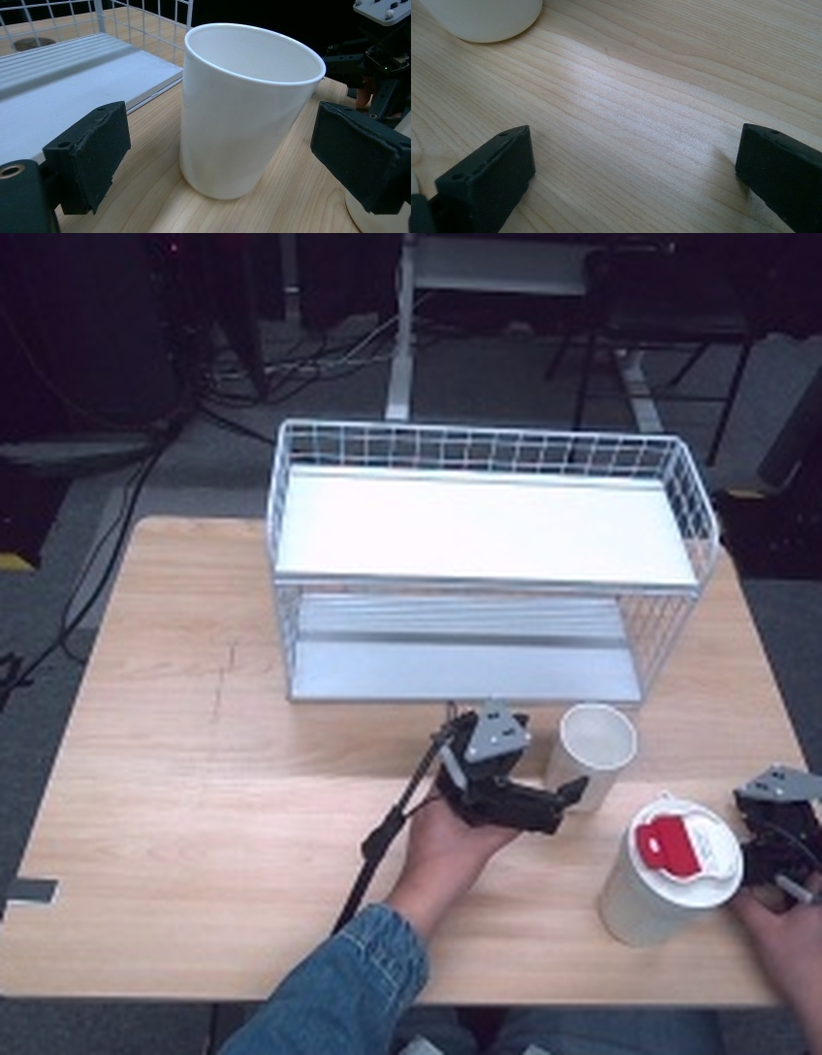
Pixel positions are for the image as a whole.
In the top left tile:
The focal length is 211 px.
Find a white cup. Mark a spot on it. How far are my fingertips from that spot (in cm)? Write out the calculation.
Where the fingertips would meet: at (224, 120), depth ≈ 11.2 cm
White cup: at (242, 112), depth ≈ 9.8 cm
Forward = object depth - fingertip depth = 9.8 - 11.2 = -1.4 cm
Right of the fingertips ≈ 0.7 cm
Down from the fingertips ≈ -0.4 cm
Straight-line distance = √(forward² + right² + down²) = √((-1.4)² + 0.7² + (-0.4)²) = 1.6 cm
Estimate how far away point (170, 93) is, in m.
0.244
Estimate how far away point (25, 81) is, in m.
0.196
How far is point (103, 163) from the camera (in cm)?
7.7
